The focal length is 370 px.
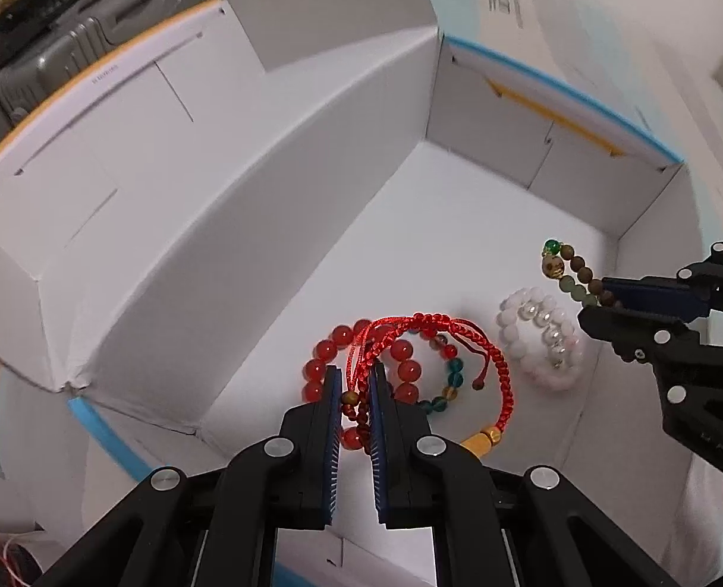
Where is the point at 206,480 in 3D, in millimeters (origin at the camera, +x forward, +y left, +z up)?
(69, 35, -42)

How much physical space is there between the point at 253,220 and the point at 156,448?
0.112 metres

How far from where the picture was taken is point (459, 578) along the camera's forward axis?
0.042 metres

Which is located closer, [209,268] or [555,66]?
[209,268]

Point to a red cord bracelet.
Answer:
(502, 371)

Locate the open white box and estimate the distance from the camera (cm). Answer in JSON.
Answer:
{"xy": [297, 186], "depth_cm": 18.7}

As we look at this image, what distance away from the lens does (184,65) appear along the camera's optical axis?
289 mm

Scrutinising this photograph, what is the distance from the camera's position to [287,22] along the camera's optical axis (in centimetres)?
29.5

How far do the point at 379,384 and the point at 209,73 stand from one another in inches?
14.62

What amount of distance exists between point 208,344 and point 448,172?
0.817 ft

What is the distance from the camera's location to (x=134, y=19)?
0.345 m

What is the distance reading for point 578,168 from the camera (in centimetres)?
26.0

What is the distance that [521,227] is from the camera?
289 mm

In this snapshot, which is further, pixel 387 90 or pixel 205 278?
pixel 387 90

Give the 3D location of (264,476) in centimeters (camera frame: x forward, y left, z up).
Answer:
(6.6, 2.0, -3.7)

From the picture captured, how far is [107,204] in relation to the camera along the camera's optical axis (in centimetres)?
26.8

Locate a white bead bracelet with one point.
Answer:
(539, 335)

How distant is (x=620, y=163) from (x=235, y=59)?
39.8 cm

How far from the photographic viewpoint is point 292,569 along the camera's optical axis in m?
0.086

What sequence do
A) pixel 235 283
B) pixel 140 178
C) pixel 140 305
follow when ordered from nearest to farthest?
1. pixel 140 305
2. pixel 235 283
3. pixel 140 178
